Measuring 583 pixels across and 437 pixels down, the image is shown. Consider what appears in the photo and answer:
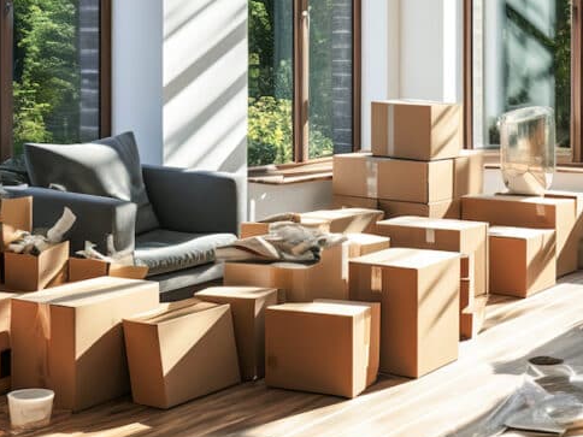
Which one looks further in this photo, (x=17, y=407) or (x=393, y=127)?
(x=393, y=127)

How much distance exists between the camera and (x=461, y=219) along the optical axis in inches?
278

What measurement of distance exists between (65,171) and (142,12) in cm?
124

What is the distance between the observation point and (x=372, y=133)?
22.7 ft

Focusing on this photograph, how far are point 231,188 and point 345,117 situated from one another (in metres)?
2.26

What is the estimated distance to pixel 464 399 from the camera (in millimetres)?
4723

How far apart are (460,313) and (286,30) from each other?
8.55ft

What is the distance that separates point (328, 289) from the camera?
520 centimetres

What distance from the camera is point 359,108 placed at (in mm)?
8239

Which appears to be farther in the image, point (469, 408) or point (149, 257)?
point (149, 257)

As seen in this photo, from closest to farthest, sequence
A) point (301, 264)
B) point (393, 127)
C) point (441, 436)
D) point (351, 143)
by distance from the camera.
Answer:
1. point (441, 436)
2. point (301, 264)
3. point (393, 127)
4. point (351, 143)

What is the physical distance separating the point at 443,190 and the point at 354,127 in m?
1.49

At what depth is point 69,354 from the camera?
454 centimetres

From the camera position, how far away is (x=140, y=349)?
4622mm

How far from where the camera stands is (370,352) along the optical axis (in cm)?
489

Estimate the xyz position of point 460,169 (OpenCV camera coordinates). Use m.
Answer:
(0.98, -0.28, 7.01)

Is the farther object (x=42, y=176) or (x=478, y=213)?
(x=478, y=213)

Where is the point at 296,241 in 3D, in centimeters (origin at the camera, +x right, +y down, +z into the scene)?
(3, 10, 532)

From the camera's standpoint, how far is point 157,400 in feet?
15.2

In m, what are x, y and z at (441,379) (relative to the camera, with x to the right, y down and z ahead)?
(0.61, 0.66, 5.01)

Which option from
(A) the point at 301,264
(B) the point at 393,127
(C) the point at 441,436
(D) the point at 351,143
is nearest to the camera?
(C) the point at 441,436

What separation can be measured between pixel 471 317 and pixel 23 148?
238 cm

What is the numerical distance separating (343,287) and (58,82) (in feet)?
7.09
